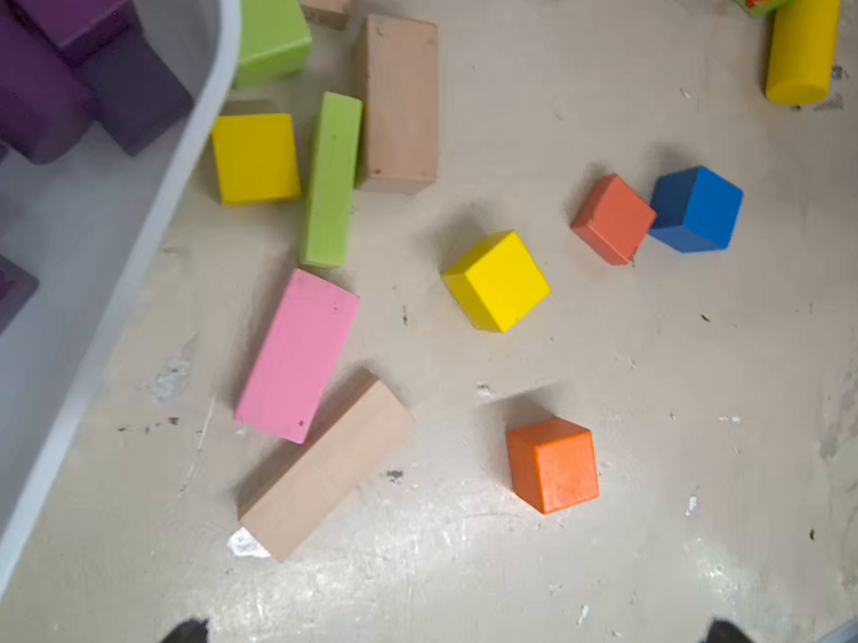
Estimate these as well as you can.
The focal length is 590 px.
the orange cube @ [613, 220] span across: 0.033 m
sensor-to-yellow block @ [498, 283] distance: 0.240 m
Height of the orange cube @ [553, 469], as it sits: 0.029 m
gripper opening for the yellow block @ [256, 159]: 0.029 m
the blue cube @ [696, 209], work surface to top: 0.029 m
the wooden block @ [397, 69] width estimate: 0.028 m
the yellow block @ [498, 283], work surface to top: 0.029 m
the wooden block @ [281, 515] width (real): 0.025 m
